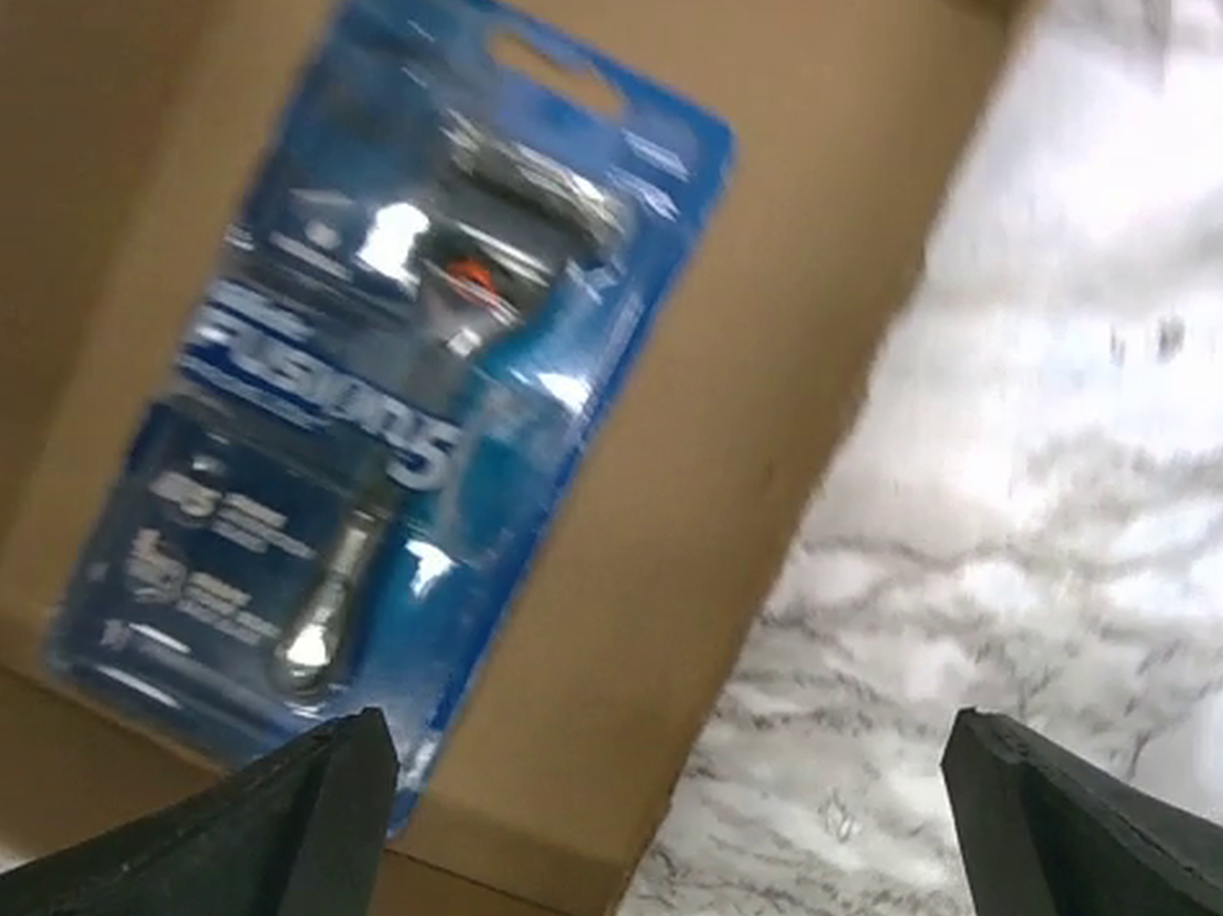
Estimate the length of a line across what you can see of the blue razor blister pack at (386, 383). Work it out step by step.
Real size ≈ 19.9 cm
Edge pixels: (201, 749), (562, 36)
Size in pixels = sqrt((562 - 201)^2 + (749 - 36)^2) = 799 px
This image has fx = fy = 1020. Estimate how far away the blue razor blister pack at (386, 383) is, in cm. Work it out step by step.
Distance from the camera = focal length * real size / size in pixels = 1020 * 19.9 / 799 = 25.4 cm
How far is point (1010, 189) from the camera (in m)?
0.245
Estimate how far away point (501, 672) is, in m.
0.255
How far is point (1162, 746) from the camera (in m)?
0.256
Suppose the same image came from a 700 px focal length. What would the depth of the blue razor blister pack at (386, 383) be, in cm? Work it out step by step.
Distance from the camera = focal length * real size / size in pixels = 700 * 19.9 / 799 = 17.4 cm
